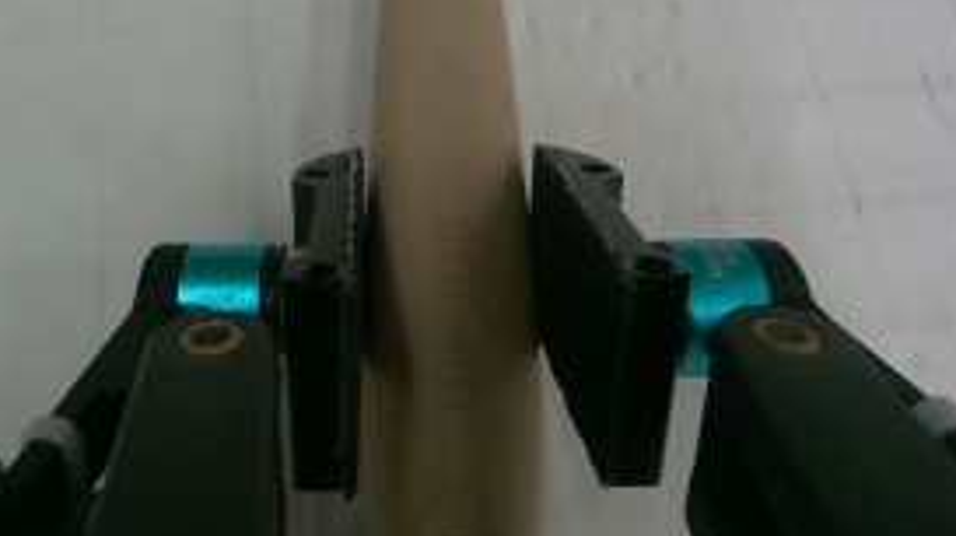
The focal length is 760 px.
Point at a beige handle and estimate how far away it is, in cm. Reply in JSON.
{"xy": [449, 439], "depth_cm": 8.0}
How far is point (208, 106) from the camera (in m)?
0.12
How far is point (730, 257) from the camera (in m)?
0.07
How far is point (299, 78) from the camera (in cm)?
12.4
